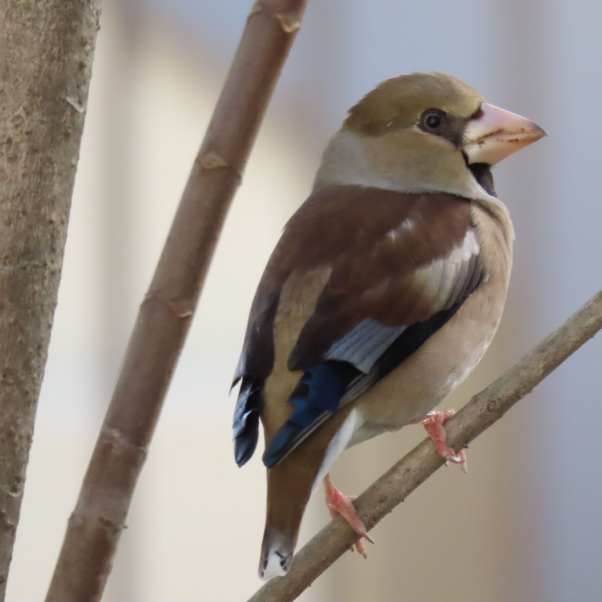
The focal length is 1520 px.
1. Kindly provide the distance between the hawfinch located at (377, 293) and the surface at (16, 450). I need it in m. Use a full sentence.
In the real scene, the hawfinch located at (377, 293) and the surface at (16, 450) are separated by 0.123 meters, point to point.
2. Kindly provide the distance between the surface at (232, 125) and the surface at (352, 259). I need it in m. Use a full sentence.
In the real scene, the surface at (232, 125) and the surface at (352, 259) are separated by 0.090 meters, point to point.
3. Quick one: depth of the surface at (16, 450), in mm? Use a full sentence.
The camera sees the surface at (16, 450) at a depth of 365 millimeters.
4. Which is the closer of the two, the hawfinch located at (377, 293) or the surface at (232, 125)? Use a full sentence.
Of the hawfinch located at (377, 293) and the surface at (232, 125), the camera is closer to the surface at (232, 125).
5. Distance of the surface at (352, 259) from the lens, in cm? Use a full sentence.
Along the camera's viewing axis, the surface at (352, 259) is 45.2 centimeters out.
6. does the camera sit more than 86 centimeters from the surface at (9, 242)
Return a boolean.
false
